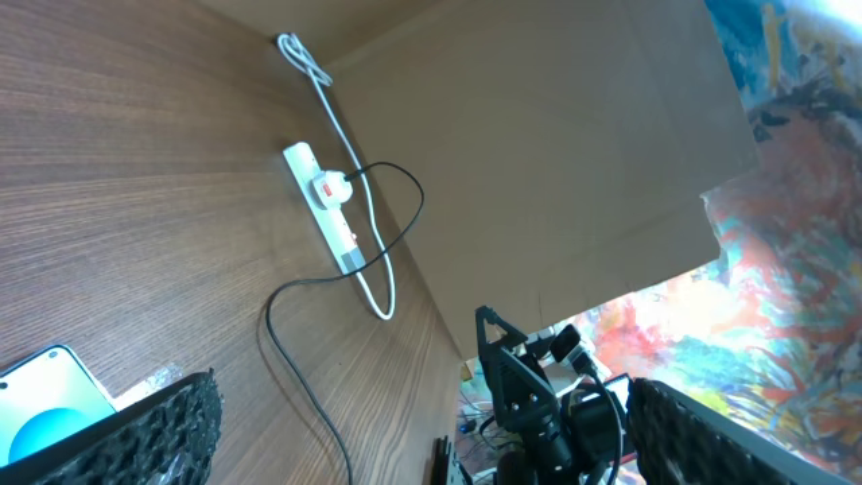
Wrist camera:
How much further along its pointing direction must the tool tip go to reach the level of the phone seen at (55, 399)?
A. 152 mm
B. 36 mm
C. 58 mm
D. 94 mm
D

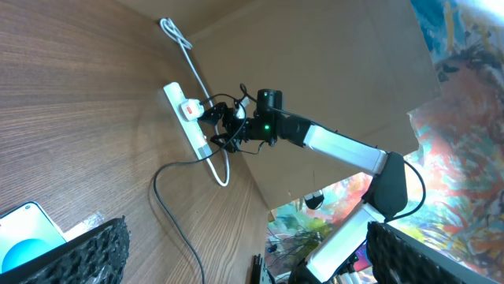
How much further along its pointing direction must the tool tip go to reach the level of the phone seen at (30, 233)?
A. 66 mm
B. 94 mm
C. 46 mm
B

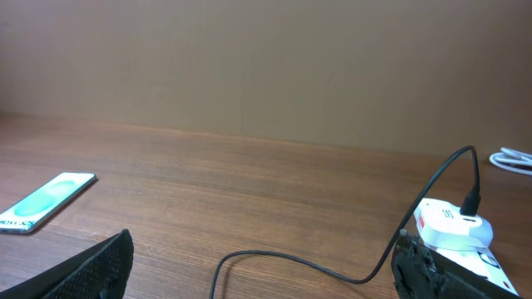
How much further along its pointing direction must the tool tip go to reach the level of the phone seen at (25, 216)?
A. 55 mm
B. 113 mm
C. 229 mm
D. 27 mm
C

